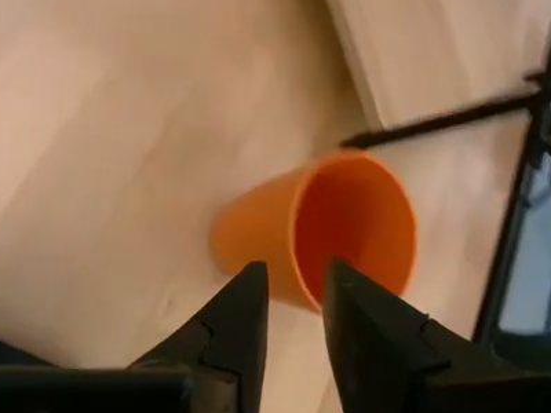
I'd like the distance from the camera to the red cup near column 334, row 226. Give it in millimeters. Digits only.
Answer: 235
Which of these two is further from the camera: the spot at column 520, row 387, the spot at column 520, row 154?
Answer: spot at column 520, row 154
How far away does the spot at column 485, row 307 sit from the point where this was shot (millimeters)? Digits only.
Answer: 416
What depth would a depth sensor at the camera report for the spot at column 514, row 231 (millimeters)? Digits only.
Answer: 449
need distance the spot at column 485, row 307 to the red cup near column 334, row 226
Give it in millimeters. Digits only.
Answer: 254
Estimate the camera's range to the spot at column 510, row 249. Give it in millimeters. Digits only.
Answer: 443
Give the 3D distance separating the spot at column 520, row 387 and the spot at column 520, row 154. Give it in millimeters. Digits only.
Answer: 502
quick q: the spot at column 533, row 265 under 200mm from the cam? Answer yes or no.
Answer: no
